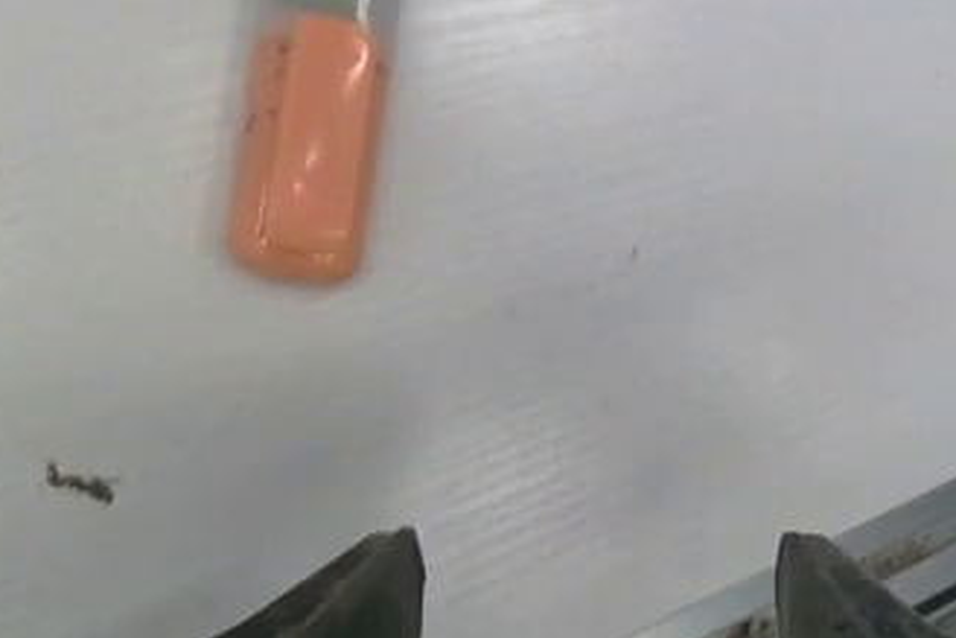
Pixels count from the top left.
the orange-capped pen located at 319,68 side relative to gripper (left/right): Left.
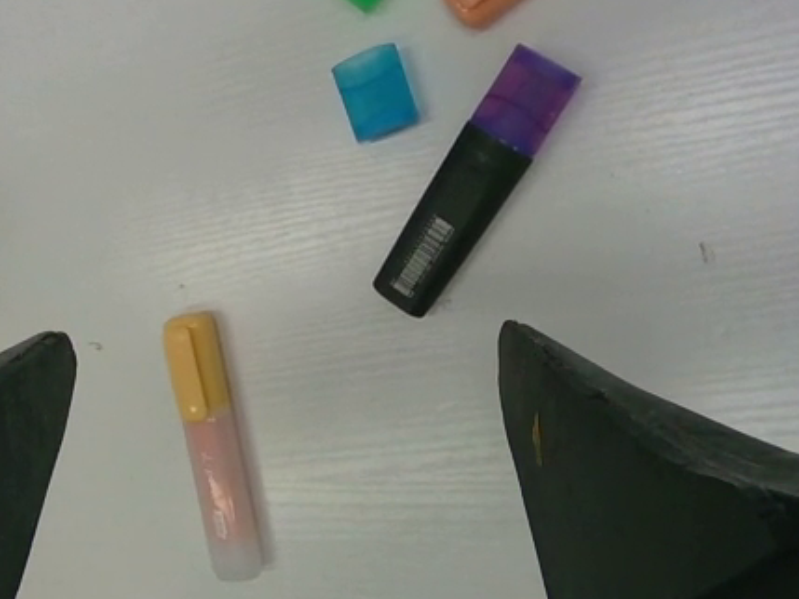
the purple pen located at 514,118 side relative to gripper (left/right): Right.
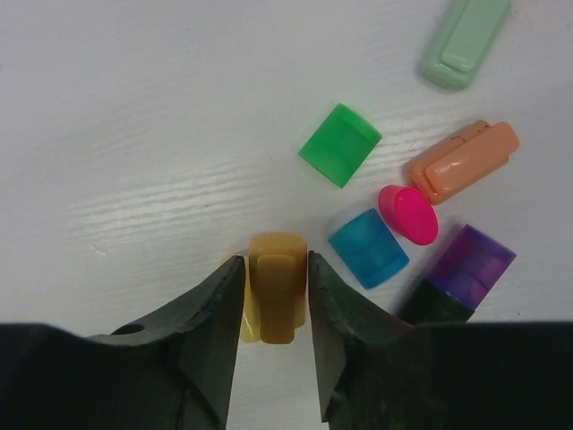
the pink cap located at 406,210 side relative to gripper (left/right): Right.
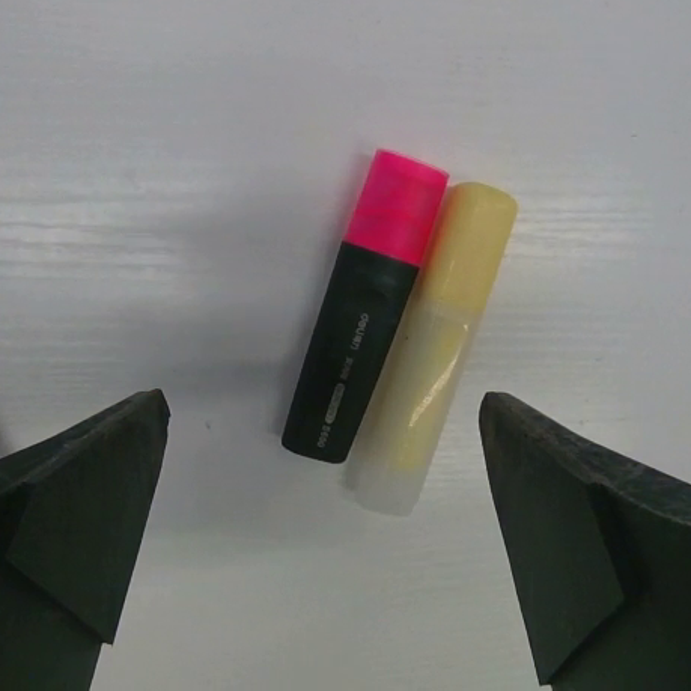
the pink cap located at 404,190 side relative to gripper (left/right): Right.
